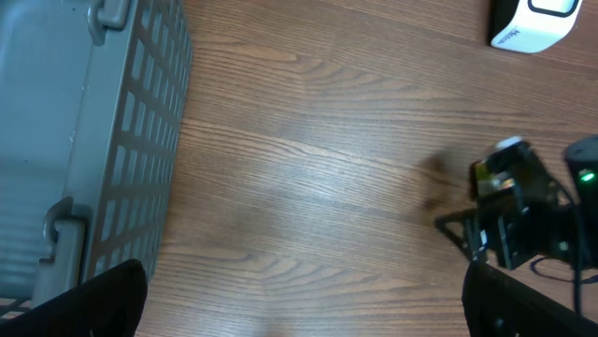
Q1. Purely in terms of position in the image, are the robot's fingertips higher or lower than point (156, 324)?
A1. Higher.

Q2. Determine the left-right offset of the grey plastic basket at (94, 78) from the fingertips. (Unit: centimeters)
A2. Left 11.7 centimeters.

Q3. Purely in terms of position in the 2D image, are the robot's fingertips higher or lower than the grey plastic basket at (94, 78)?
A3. Lower.

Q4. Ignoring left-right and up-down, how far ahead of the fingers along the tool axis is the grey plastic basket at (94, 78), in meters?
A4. 0.106 meters.

